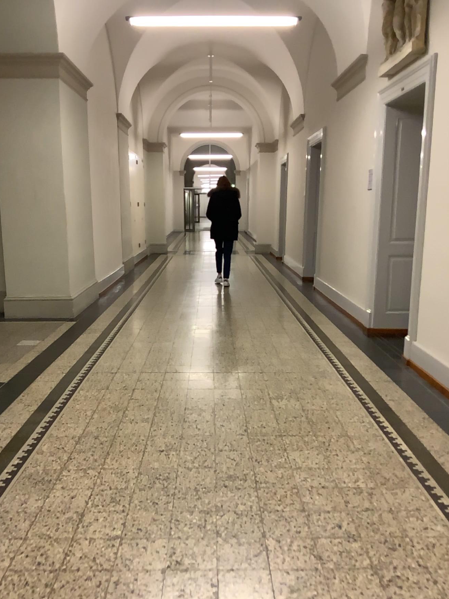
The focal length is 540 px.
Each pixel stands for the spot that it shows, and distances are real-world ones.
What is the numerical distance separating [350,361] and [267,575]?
9.45 feet

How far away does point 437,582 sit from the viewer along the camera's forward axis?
2000 millimetres

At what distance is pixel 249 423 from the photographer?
3.42 m

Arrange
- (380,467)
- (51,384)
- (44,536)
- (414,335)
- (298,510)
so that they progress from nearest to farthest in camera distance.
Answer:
(44,536), (298,510), (380,467), (51,384), (414,335)

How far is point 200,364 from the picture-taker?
181 inches

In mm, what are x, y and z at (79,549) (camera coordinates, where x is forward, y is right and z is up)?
(2173, -581, -1004)

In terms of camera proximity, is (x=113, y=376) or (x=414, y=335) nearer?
(x=113, y=376)

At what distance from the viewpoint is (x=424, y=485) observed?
8.84 ft

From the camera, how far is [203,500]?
254 cm

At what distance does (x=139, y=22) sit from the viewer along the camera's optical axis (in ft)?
16.0

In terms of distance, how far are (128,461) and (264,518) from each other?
0.87 metres

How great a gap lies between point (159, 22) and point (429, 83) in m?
2.38

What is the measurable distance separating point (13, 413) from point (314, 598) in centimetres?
237

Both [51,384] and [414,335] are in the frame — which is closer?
[51,384]

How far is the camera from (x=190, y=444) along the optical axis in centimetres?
312

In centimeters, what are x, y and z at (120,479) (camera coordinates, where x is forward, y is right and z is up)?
(272, -52, -91)

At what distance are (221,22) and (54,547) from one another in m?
4.35

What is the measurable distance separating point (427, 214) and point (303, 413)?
2.01 metres

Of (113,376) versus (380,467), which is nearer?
(380,467)

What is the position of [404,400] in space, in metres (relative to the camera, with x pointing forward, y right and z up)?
(3.83, 1.26, -0.71)

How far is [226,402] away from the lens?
376 centimetres

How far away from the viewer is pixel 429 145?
433cm

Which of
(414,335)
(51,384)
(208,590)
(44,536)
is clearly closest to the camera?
(208,590)
